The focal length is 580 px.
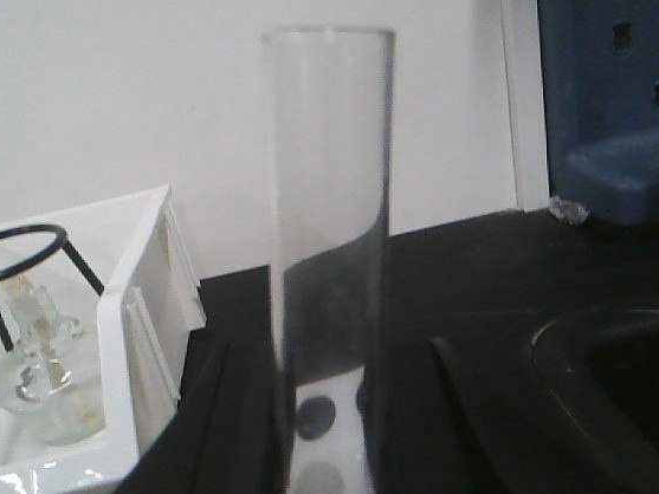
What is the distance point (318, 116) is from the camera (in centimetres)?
8.5

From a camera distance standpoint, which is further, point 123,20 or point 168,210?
point 123,20

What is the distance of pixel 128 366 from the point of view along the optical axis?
0.882 feet

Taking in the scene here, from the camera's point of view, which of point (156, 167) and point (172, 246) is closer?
point (172, 246)

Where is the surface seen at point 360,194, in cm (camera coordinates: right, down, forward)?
(0.5, -0.8, 8.9)

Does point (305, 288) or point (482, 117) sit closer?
point (305, 288)

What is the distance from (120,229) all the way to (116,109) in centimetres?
10.7

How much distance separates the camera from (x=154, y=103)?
1.580 ft

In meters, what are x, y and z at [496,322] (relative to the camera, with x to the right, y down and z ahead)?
(0.111, 0.050, 0.395)

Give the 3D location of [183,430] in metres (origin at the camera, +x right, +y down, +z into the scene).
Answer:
(-0.021, 0.026, 0.084)

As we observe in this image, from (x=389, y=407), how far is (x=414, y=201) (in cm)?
46.6

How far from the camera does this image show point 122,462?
0.252 m

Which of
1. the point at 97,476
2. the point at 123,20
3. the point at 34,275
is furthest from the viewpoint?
the point at 123,20

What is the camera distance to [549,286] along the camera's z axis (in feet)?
1.384

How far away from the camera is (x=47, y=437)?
0.356 meters

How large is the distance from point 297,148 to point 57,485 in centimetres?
23.1

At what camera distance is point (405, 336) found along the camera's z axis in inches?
15.82

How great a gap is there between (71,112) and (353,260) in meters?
0.458

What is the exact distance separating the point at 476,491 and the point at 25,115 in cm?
50.0

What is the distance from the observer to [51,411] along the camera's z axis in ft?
1.141

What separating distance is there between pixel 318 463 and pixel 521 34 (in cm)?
46.8

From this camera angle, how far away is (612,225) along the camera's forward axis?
0.473 meters

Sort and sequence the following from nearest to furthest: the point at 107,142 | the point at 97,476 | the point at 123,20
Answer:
the point at 97,476, the point at 123,20, the point at 107,142
